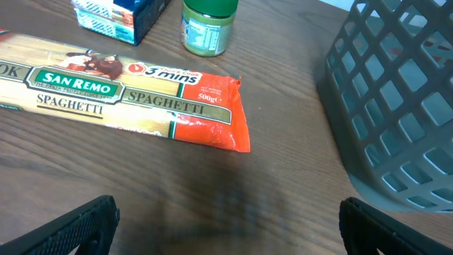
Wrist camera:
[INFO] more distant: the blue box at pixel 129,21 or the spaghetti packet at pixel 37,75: the blue box
